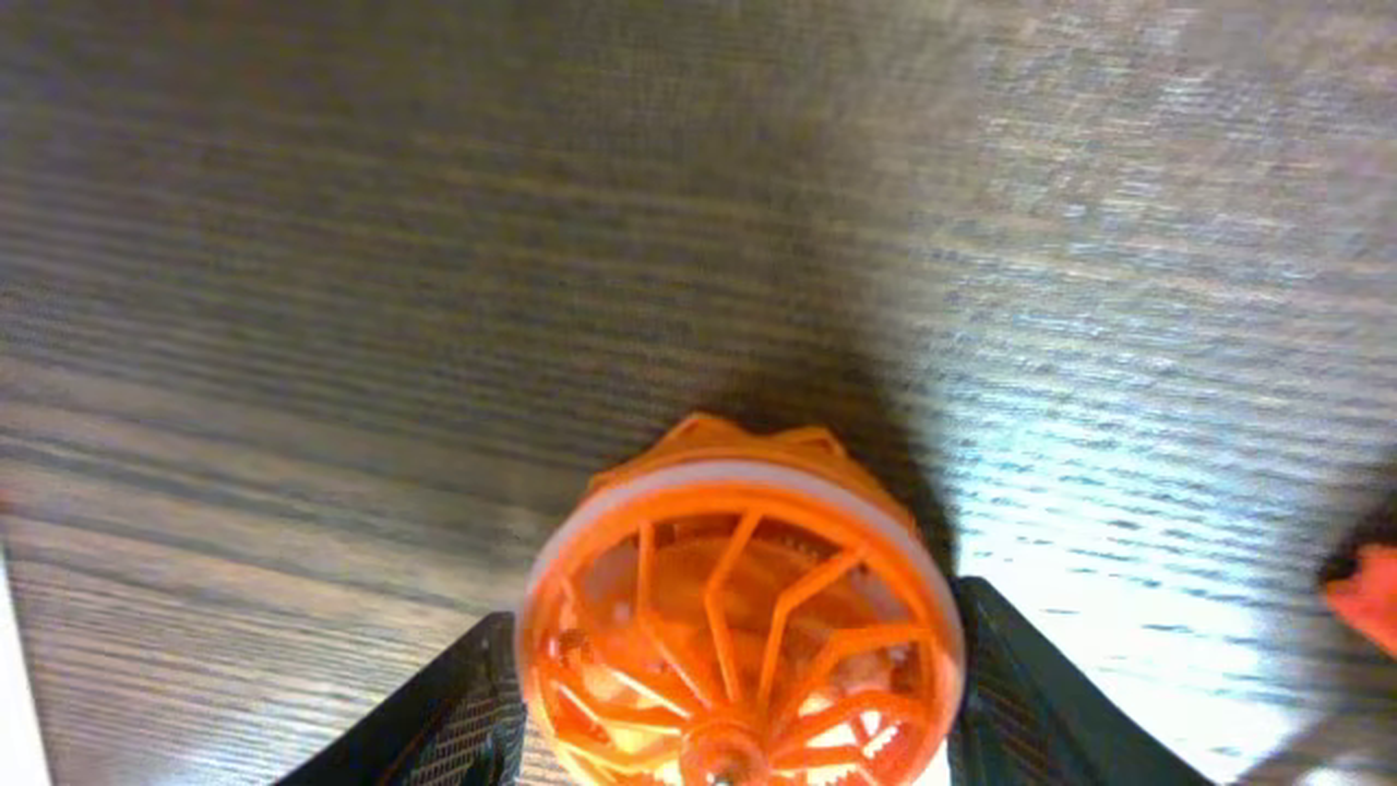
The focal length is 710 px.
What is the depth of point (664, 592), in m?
0.080
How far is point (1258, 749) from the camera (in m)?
0.103
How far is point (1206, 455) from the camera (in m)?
0.091
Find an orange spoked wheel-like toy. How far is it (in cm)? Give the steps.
Location: (738, 647)
Edge pixels: (527, 600), (950, 600)
Span in the image = 950 - 527 = 423 px
Physical span ~ 5.0 cm
Depth = focal length * physical span / span in the image = 710 * 5.0 / 423 = 8.4 cm
